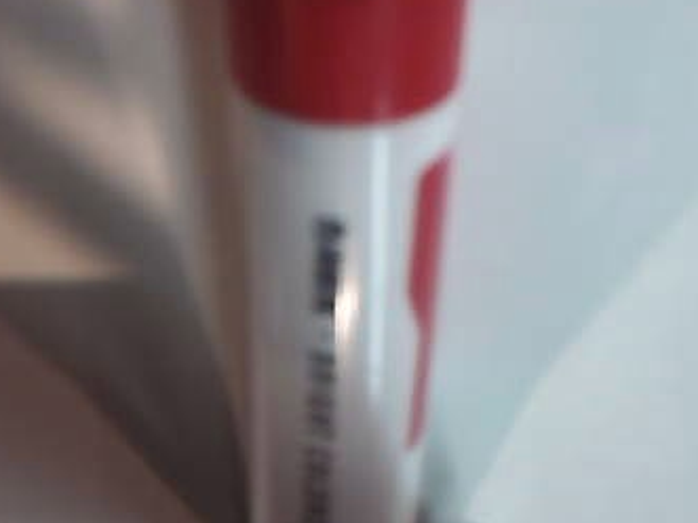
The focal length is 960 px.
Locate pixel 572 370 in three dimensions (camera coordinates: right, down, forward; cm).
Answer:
(2.3, 1.1, 9.7)

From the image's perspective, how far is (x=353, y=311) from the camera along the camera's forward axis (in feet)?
0.259

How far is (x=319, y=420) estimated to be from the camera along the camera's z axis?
85 millimetres

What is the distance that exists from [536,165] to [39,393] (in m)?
0.054

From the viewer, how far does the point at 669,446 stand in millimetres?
104

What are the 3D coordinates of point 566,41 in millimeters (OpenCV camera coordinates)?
(17, -17, 73)

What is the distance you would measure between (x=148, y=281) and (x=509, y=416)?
0.040 m

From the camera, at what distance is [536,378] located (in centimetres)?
9.8

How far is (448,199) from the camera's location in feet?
0.267

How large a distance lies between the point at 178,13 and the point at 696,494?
0.259ft

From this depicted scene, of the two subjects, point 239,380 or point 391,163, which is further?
point 239,380

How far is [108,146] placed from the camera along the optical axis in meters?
0.080

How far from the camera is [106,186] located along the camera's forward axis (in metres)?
0.082

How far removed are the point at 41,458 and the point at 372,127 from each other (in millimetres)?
57

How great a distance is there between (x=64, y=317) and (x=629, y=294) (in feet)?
0.174

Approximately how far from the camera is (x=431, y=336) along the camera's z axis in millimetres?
88

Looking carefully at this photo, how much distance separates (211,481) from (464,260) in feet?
0.129

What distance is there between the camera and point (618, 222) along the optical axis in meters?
0.084

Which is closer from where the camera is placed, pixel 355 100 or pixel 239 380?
pixel 355 100

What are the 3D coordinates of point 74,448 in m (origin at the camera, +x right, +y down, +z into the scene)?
(-0.028, 0.019, 0.104)

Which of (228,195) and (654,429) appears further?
(654,429)
